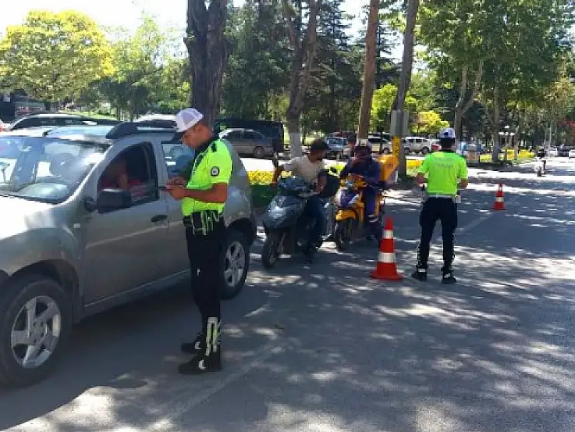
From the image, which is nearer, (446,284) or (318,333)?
(318,333)

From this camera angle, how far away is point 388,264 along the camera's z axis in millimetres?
8950

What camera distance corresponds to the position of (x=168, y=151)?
6.55 meters

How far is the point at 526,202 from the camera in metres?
21.8

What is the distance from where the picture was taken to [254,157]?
3944cm

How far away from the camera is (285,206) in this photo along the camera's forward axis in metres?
9.29

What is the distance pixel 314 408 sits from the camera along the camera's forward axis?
4.66 meters

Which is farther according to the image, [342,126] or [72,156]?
[342,126]

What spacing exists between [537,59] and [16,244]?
39425 mm

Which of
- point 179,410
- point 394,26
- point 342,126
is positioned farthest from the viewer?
point 342,126

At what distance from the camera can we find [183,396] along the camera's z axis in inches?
188

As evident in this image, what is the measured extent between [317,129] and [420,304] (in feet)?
176

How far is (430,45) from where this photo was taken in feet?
119

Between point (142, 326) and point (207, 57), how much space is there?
832 cm

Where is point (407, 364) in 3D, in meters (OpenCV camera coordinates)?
(0.90, 1.12, 5.67)

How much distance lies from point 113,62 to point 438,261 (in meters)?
54.2

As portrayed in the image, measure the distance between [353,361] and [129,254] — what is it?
6.27ft

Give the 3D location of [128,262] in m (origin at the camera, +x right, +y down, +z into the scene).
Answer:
(-1.25, 0.36, 5.79)

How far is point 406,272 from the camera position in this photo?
31.3 feet

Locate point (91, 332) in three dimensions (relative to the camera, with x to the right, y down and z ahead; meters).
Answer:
(-1.62, 0.96, 6.10)

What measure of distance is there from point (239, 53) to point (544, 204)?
3178 centimetres

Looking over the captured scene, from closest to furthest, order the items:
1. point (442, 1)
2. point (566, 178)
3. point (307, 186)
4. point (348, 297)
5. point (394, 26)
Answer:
point (348, 297) < point (307, 186) < point (442, 1) < point (394, 26) < point (566, 178)

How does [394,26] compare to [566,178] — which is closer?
[394,26]
